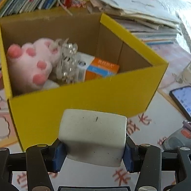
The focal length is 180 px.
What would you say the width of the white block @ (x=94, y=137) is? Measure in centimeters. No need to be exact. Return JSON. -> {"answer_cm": 5}
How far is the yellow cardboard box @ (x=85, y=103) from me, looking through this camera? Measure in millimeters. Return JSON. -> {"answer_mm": 236}
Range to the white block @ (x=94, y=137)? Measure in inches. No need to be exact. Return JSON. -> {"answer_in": 5}
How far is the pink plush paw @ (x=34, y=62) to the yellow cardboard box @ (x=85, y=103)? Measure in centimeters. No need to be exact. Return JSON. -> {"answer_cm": 11}
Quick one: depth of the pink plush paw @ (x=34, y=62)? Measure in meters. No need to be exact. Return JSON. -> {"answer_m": 0.28}
